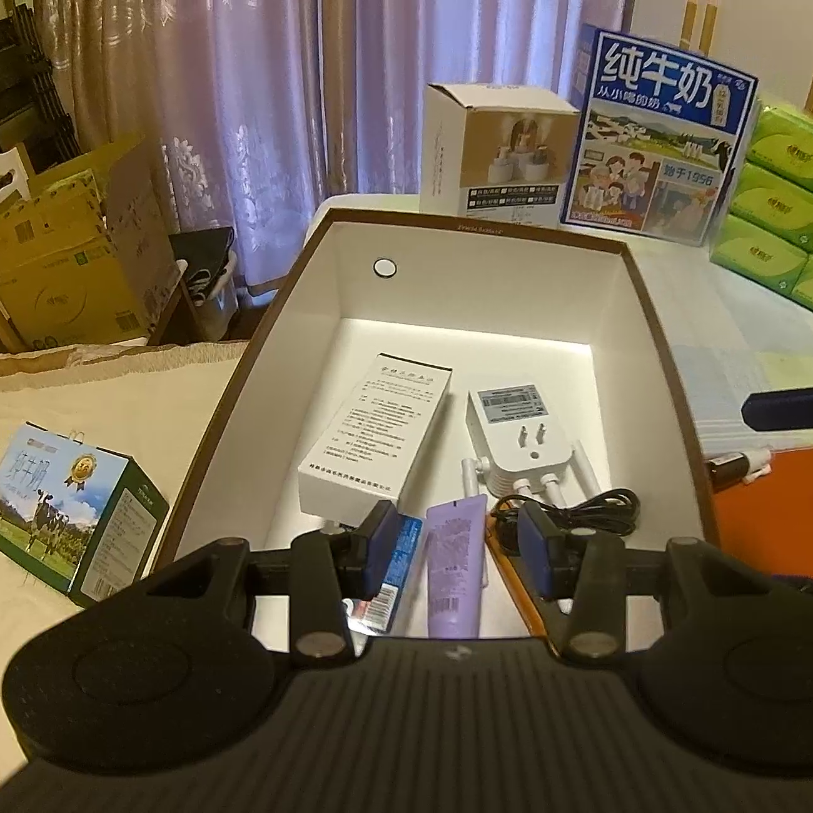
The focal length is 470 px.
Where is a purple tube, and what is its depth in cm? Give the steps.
Pixel: (456, 526)
Edge pixels: (427, 566), (483, 566)
Apparent size = 483 - 427 = 56 px
True size ≈ 3.4 cm
Depth = focal length · true size / apparent size = 470 · 3.4 / 56 = 28.5 cm
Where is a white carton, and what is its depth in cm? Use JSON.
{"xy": [363, 458], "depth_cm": 25.8}
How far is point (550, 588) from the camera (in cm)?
10.1
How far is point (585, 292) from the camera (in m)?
0.388
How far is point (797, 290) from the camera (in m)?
0.524
